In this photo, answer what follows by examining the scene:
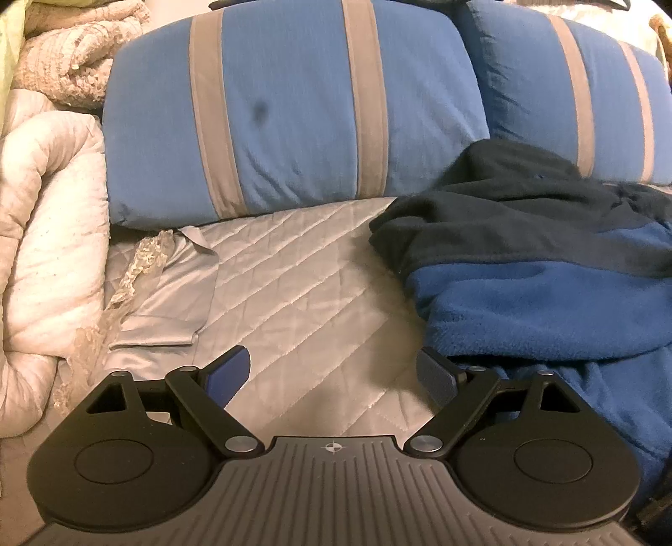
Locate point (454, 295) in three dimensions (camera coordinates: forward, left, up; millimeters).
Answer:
(207, -82, -10)

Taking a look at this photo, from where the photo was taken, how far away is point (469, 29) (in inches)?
13.06

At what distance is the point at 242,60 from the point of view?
300mm

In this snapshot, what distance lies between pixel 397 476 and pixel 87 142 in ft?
1.425

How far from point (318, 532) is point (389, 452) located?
0.025 m

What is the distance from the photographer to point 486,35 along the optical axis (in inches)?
12.62

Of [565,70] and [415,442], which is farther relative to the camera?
[565,70]

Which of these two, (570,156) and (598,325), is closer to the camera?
(598,325)

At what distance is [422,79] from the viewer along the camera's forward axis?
34.0 centimetres

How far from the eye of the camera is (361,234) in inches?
13.72

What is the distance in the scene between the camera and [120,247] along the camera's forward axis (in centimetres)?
37.1

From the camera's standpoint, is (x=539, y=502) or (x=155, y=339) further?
(x=155, y=339)

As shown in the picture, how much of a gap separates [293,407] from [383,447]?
0.158 metres

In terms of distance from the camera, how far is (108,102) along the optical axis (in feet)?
0.944

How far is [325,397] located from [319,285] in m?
0.116

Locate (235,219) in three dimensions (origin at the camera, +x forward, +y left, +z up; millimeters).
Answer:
(396, 133, 83)

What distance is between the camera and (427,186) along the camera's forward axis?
0.405 metres

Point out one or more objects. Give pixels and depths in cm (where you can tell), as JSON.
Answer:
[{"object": "knitted blanket", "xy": [76, 63]}, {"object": "quilted bedspread", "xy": [295, 295], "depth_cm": 28.7}, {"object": "rolled white duvet", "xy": [43, 253]}, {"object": "blue fleece jacket", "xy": [525, 295], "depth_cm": 20.0}]
